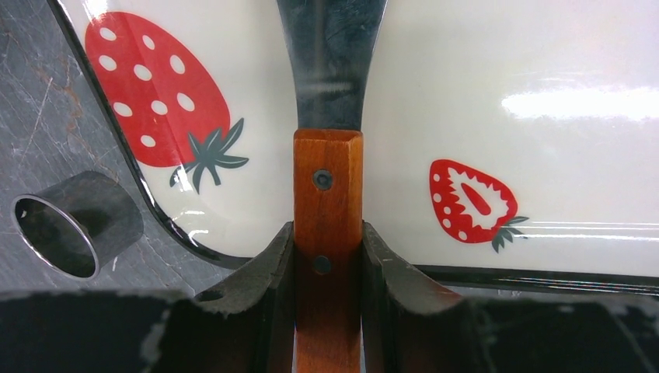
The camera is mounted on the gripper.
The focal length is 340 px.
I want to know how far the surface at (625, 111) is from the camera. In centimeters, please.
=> 10.6 cm
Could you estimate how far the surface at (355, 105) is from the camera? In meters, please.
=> 0.110 m
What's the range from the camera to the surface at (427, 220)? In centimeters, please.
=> 14.5 cm
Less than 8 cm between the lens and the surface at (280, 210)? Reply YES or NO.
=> NO
